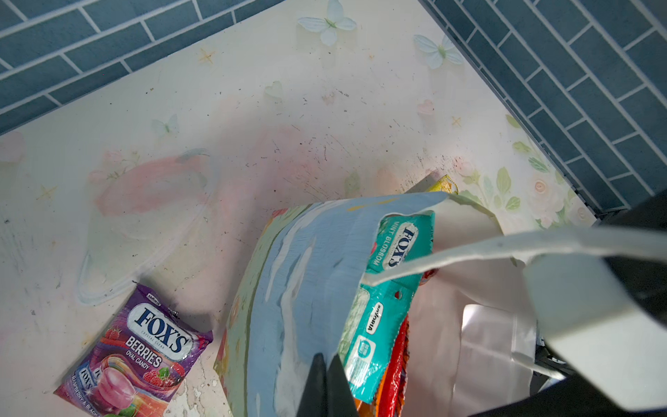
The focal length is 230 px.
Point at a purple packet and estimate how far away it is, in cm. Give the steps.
Location: (126, 379)
Edge pixels: (99, 339), (175, 392)
Apparent size = √((175 - 99)² + (392 - 339)²) = 93 px
Real size ≈ 12.2 cm
Distance from the camera = focal length · real size / apparent size = 230 · 12.2 / 93 = 30.2 cm
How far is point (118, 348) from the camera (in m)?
0.31
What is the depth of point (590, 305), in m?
0.06
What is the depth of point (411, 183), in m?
0.42
